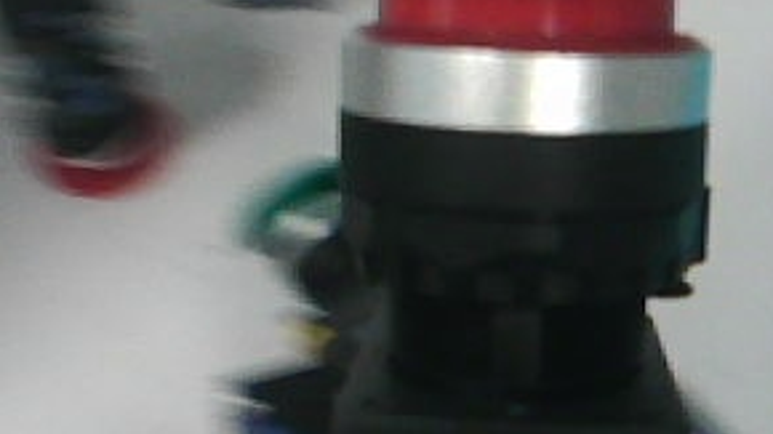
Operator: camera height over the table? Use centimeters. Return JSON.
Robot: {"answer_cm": 33.5}
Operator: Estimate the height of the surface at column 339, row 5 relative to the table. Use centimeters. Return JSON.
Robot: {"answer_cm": 0.0}
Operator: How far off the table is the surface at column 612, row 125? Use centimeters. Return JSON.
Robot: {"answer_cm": 26.0}
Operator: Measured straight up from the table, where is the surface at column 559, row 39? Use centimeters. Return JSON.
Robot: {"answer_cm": 26.2}
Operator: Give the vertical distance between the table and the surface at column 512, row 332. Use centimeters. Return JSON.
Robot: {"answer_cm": 24.8}
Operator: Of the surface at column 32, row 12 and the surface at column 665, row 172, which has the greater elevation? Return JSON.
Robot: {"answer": "surface at column 665, row 172"}
